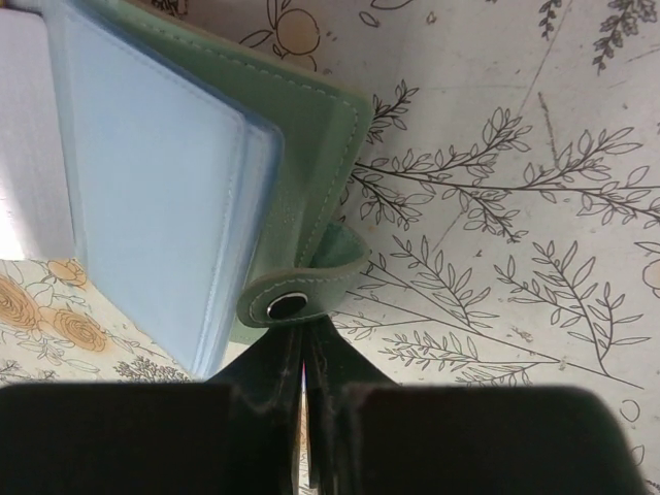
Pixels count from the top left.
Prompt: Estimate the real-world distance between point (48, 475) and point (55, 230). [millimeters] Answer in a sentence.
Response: Point (48, 475) and point (55, 230) sit about 136 mm from each other.

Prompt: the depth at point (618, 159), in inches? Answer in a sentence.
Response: Looking through the camera, point (618, 159) is about 3.9 in away.

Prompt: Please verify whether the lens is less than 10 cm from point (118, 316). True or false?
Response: False

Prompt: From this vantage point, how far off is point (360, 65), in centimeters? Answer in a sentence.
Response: Along the camera's viewing axis, point (360, 65) is 10.1 cm out.

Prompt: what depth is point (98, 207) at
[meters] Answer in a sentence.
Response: Along the camera's viewing axis, point (98, 207) is 0.133 m out.

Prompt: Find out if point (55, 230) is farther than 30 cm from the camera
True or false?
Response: False

